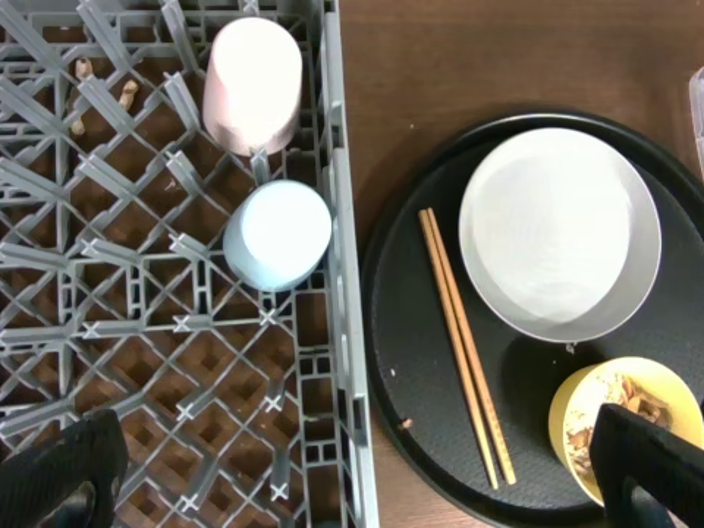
- Looking at this photo, would you say the pink cup @ [253, 84] is nearer to the camera than pixel [343, 52]? Answer yes or no.
- yes
- Which of pixel [643, 85] and the blue cup @ [276, 233] is the camera farther from?
- pixel [643, 85]
- Estimate the distance that separates the blue cup @ [276, 233] and the pink cup @ [253, 84].
- 9.9 cm
- Is pixel [348, 219] further away from the camera than pixel [657, 461]? Answer yes or no.
- yes
